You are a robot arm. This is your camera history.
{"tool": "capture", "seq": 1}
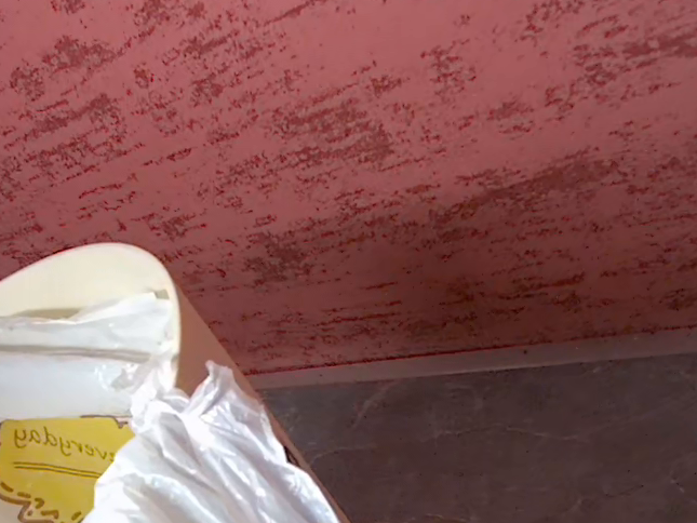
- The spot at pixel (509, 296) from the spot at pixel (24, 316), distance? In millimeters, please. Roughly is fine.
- about 356 mm
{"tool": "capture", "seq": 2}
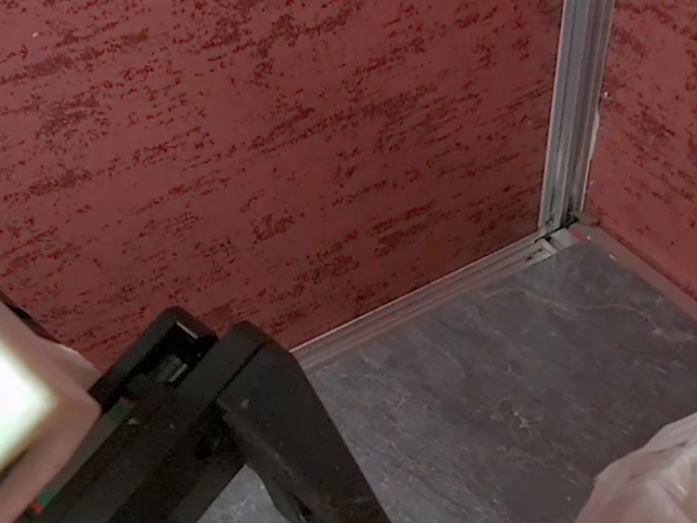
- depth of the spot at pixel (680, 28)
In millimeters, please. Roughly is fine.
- about 674 mm
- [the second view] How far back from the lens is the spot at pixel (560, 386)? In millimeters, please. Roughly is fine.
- about 665 mm
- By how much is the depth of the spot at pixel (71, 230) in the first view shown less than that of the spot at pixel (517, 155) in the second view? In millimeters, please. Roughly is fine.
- 130 mm
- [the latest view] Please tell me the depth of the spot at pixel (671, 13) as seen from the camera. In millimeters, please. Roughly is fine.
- about 678 mm
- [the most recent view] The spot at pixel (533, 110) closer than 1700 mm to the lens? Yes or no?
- yes
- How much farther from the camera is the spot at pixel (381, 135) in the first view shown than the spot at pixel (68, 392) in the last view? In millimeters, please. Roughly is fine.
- 391 mm
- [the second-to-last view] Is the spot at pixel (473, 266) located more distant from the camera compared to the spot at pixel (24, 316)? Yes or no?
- yes
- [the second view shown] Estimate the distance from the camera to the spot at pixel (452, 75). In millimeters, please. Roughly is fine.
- about 719 mm
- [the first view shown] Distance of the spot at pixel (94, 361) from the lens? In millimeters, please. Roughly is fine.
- about 241 mm
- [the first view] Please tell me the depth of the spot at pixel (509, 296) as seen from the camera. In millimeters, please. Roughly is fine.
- about 547 mm
